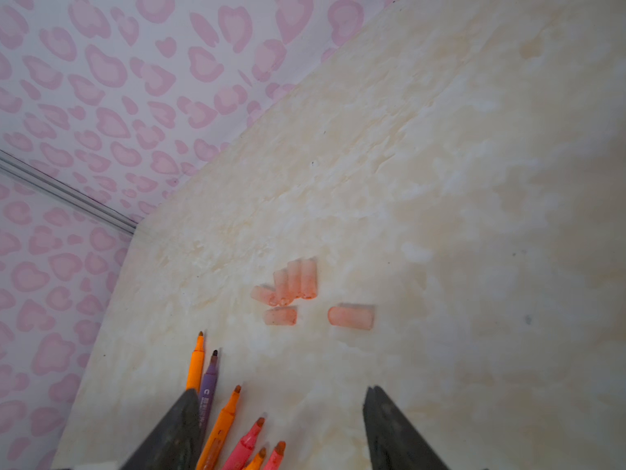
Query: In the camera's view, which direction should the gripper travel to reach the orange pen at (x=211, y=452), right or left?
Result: Left.
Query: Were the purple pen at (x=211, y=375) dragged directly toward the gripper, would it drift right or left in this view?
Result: Right.
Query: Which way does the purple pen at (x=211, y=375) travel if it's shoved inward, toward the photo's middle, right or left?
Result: Right.
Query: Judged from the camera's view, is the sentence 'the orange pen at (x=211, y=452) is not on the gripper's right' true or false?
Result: True.
